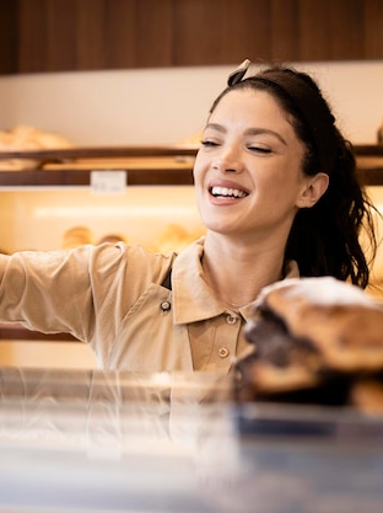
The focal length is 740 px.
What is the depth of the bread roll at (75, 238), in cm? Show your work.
Edge pixels: (62, 240), (92, 234)
Real size ≈ 13.7 cm
Apparent size = √((92 − 62)² + (240 − 234)²) = 31 px
Depth = focal length × real size / apparent size = 740 × 13.7 / 31 = 327.0 cm
